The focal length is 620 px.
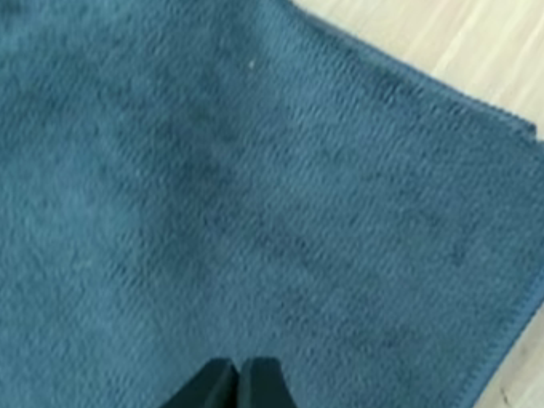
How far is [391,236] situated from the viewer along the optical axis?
0.186 metres

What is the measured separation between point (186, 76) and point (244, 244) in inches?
2.36

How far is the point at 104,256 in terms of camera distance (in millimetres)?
196

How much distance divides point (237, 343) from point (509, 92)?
0.385 feet

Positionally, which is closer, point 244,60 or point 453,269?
point 453,269

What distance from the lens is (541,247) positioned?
17.4cm

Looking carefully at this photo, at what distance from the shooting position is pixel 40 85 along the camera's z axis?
0.695ft

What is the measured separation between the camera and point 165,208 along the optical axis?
198 millimetres

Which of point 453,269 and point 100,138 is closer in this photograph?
point 453,269

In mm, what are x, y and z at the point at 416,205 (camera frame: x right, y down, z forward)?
(44, 1, 186)

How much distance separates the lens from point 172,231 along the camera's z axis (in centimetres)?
19.6

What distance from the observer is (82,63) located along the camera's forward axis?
21.3cm

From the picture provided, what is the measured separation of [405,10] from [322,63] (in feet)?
0.113

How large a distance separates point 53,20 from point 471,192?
151 mm

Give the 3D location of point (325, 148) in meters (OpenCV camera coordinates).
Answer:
(0.017, -0.018, 0.198)

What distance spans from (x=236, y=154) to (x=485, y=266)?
8.4 cm

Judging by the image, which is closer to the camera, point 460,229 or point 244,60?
point 460,229

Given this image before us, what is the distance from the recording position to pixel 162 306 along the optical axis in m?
0.190

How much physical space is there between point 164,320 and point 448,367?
3.34 inches

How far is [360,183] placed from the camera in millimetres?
193

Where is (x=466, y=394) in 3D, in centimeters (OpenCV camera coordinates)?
(5.5, 5.4, 17.0)
